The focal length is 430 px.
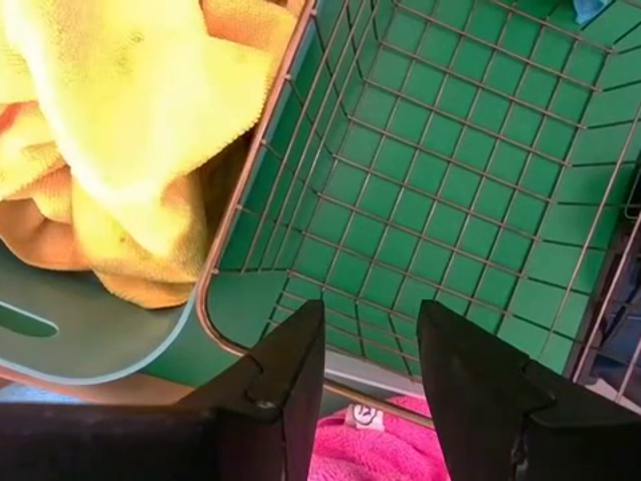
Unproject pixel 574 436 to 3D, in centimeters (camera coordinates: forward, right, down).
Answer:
(4.6, 2.8, 2.1)

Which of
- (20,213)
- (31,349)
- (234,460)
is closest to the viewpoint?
(234,460)

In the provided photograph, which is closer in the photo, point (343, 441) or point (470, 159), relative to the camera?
point (343, 441)

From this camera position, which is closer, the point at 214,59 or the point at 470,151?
the point at 214,59

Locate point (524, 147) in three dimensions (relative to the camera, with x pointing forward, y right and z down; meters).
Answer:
(0.303, 0.143, -0.065)

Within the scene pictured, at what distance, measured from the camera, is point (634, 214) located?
0.29 meters

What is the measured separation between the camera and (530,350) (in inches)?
12.06

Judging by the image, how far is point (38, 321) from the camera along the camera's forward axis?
0.23 meters

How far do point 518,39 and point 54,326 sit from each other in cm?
34.4

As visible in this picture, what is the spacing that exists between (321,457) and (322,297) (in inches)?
3.99

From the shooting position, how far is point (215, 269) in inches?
6.93

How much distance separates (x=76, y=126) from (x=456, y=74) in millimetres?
246

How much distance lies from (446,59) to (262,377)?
0.29 meters

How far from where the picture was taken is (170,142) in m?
0.15

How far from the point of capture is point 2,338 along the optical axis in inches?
7.50

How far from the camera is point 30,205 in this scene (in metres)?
0.26

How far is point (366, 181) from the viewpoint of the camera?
0.30m

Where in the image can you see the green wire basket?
(476,174)
